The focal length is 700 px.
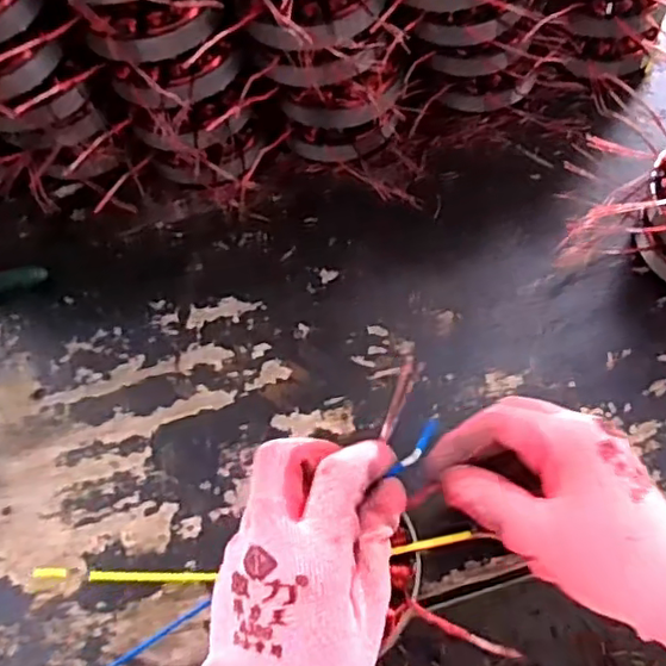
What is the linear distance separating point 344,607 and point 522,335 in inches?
7.72

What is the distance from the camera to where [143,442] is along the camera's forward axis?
41.7 cm

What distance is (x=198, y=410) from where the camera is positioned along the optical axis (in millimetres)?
420

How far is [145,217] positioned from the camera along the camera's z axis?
484 millimetres

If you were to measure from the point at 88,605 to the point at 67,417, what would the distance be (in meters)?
0.105

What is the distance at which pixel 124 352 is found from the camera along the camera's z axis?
443 mm

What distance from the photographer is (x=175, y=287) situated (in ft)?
1.503

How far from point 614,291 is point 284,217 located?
22.0 centimetres

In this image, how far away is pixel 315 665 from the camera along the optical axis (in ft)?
0.926

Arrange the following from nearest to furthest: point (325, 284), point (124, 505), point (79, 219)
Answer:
point (124, 505), point (325, 284), point (79, 219)

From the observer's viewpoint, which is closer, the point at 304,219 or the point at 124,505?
the point at 124,505

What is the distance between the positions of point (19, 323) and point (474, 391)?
285 mm

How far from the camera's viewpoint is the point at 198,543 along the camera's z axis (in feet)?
1.273

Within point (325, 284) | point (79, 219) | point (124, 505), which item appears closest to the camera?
point (124, 505)

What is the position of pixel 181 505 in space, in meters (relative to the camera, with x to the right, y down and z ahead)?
(-0.078, 0.090, 0.398)

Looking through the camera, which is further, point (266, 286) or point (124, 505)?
point (266, 286)

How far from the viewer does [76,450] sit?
0.420 m

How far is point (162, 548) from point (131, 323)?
0.139 m

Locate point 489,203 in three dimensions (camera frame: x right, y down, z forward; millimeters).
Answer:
(107, -89, 454)

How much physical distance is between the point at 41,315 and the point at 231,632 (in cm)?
25.3

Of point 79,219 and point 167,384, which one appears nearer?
point 167,384

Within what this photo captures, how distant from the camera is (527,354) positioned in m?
0.407

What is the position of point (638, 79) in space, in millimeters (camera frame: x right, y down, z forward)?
(224, -187, 472)
